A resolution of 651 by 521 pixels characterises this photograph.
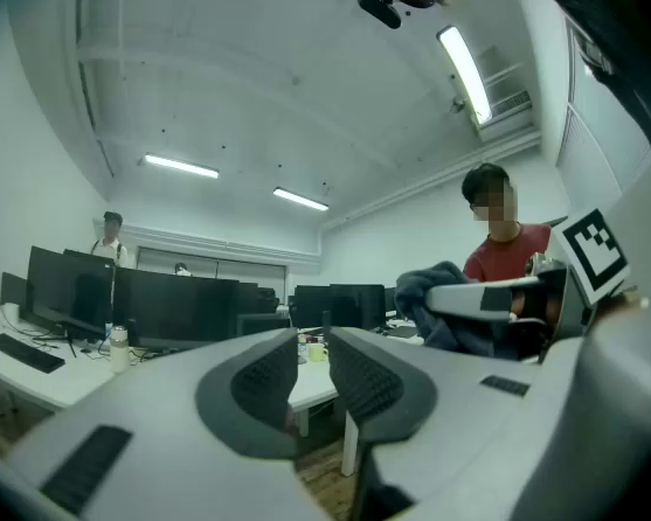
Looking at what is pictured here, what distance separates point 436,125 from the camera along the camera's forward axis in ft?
6.93

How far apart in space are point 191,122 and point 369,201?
12.160 ft

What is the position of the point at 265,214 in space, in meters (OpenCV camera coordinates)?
(-1.425, -1.100, 3.960)

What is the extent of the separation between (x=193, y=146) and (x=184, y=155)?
314 mm

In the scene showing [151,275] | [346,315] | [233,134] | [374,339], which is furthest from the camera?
[233,134]

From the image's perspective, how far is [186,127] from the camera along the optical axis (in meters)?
1.77

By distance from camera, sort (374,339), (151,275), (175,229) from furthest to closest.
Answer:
(175,229) → (151,275) → (374,339)

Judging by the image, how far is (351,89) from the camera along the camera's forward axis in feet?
5.38

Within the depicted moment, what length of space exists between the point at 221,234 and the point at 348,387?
398.8 centimetres

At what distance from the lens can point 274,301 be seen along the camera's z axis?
3377 millimetres

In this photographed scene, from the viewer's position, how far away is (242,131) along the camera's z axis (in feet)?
6.89

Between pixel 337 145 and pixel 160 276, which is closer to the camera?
pixel 160 276

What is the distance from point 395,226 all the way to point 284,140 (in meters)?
2.57

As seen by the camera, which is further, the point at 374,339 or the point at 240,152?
the point at 240,152

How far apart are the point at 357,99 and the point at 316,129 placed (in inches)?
29.31

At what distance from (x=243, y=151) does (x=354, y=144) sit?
187.9cm

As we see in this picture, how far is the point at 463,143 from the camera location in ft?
7.39

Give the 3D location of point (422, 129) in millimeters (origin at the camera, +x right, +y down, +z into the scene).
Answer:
(1605, -2062, 2206)

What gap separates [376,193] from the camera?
365.0cm

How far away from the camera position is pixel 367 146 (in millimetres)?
2535

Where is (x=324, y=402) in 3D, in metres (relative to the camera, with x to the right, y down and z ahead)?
(0.004, 0.587, 0.630)

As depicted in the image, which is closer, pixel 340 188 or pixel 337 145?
pixel 337 145

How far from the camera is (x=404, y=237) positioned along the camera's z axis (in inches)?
125.21
